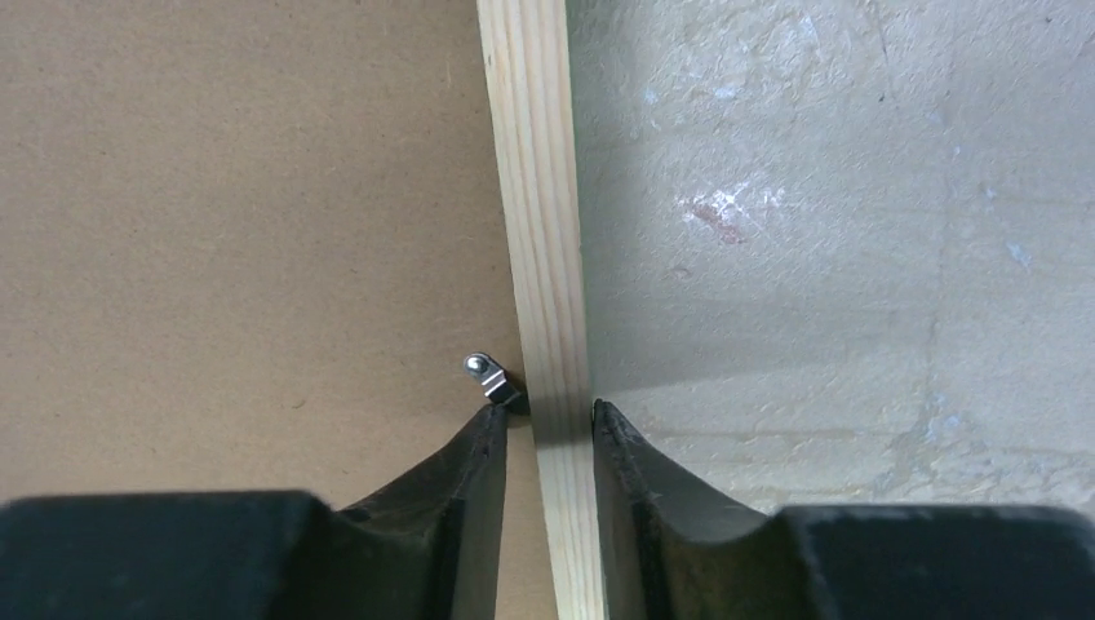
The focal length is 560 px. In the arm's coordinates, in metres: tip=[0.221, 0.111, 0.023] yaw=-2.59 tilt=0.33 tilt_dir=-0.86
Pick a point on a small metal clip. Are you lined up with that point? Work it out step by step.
Small metal clip: at (484, 368)
Spot straight below the gripper: (545, 403)
Offset right in the picture ≈ -0.018 m
Offset up in the picture ≈ 0.004 m
Picture right, in the arm's axes = (cos(yaw), sin(yaw)) = (cos(-2.59), sin(-2.59)) = (-0.852, -0.524)
Picture up, in the arm's axes = (-sin(yaw), cos(yaw)) = (0.524, -0.852)
Move = offset right × picture right + offset up × picture up = -0.018 × (-0.852, -0.524) + 0.004 × (0.524, -0.852) = (0.017, 0.006) m
Target = tip + move = (0.221, 0.111) + (0.017, 0.006) = (0.238, 0.117) m
Distance to move = √(0.017² + 0.006²) = 0.018 m
Lined up (within 0.02 m)? 0.018 < 0.02, so yes
